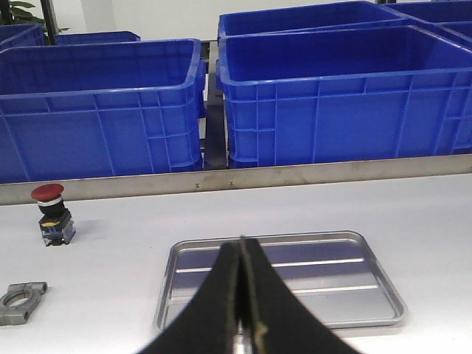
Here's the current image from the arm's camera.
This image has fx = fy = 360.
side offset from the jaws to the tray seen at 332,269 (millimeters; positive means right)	106
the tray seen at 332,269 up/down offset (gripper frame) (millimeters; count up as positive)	-179
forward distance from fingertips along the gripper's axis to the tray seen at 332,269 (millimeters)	247
